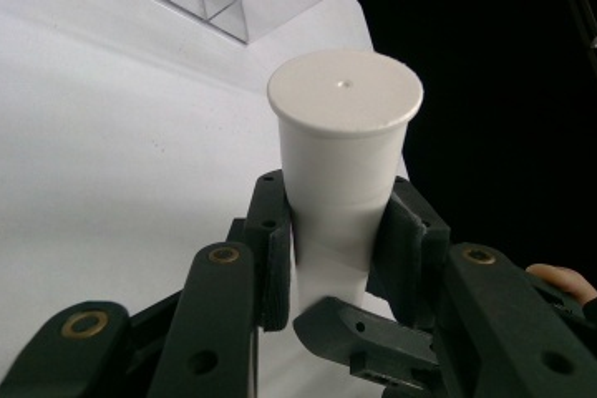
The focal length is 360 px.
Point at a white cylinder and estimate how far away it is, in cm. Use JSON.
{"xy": [345, 93], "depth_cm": 7.4}
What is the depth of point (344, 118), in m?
0.069
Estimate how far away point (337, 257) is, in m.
0.097
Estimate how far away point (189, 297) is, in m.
0.061
